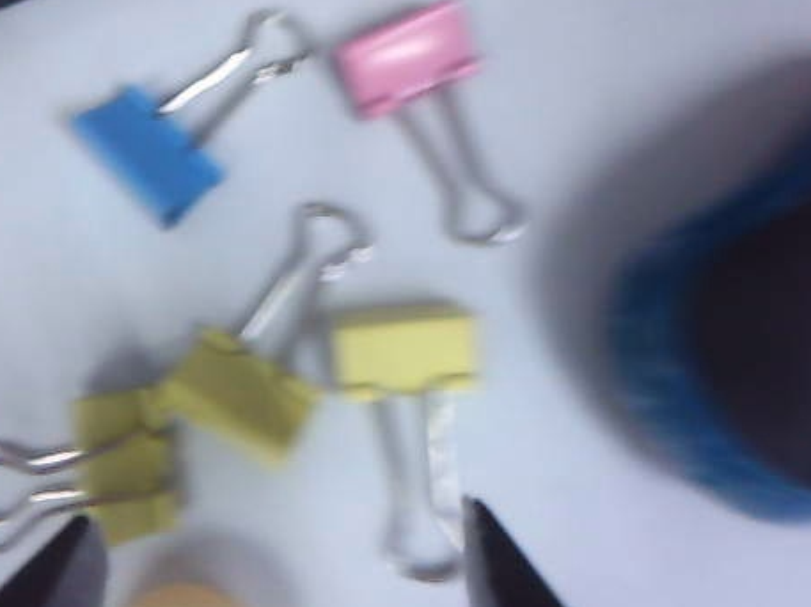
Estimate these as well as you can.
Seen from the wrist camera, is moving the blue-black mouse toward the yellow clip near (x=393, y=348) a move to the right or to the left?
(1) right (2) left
(2) left
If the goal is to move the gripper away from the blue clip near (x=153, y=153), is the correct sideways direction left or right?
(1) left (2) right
(2) right
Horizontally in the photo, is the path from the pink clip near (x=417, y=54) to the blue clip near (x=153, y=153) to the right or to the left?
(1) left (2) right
(1) left
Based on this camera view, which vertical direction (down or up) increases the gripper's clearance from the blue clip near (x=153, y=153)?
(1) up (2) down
(2) down
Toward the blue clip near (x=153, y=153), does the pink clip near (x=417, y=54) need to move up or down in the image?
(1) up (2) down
(2) down
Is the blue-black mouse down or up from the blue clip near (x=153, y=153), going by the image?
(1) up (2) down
(2) down
